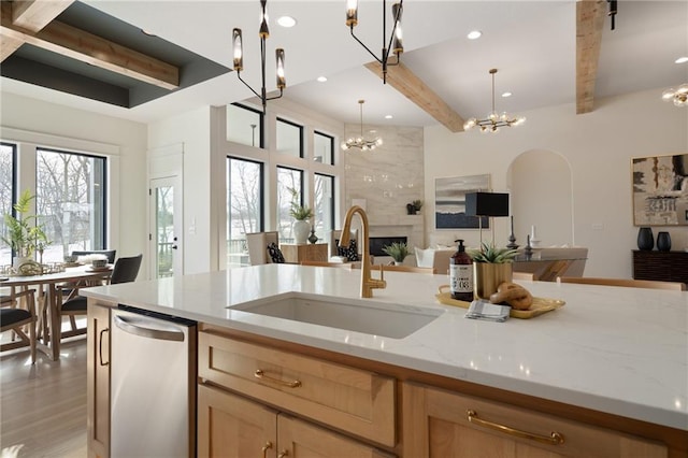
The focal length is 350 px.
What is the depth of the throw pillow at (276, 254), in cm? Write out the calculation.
Opposite edges: (271, 242), (279, 263)
True size ≈ 33.0 cm
Apparent size = √((279 − 271)² + (263 − 242)²) = 22 px
Distance = focal length × true size ÷ apparent size = 350 × 33.0 ÷ 22 = 525.0 cm
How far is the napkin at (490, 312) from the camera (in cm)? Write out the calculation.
Opposite edges: (468, 308), (510, 313)
True size ≈ 12.6 cm
Apparent size = √((510 − 468)² + (313 − 308)²) = 42 px
Distance = focal length × true size ÷ apparent size = 350 × 12.6 ÷ 42 = 105.0 cm
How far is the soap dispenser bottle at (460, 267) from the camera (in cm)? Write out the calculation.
Opposite edges: (460, 239), (462, 300)
True size ≈ 21.4 cm
Apparent size = √((462 − 460)² + (300 − 239)²) = 61 px
Distance = focal length × true size ÷ apparent size = 350 × 21.4 ÷ 61 = 122.8 cm
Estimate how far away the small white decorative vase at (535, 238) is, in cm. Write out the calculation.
Opposite edges: (534, 225), (533, 248)
True size ≈ 26.7 cm
Apparent size = √((534 − 533)² + (248 − 225)²) = 23 px
Distance = focal length × true size ÷ apparent size = 350 × 26.7 ÷ 23 = 406.3 cm
